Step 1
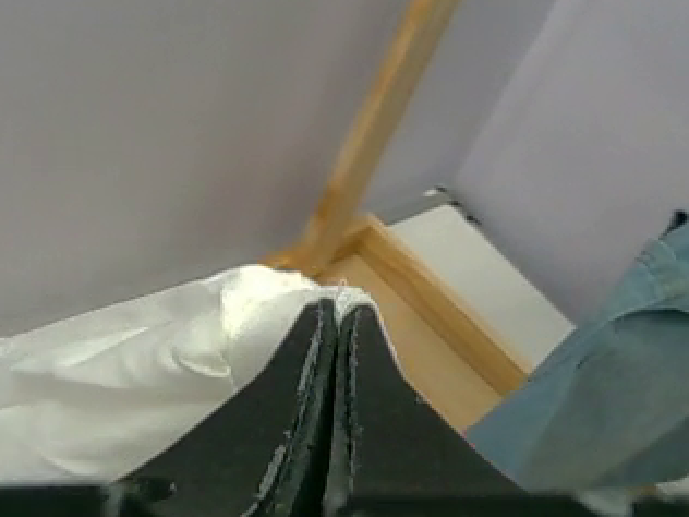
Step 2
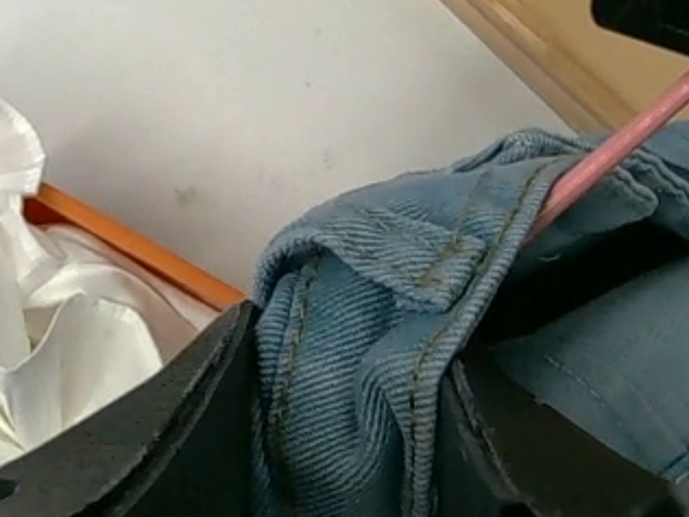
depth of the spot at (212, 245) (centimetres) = 55.2
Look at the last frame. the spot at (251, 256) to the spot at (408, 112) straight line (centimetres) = 13.6
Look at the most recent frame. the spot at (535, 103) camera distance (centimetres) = 53.9
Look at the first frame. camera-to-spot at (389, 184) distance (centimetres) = 104.6
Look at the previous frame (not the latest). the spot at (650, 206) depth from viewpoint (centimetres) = 98.7
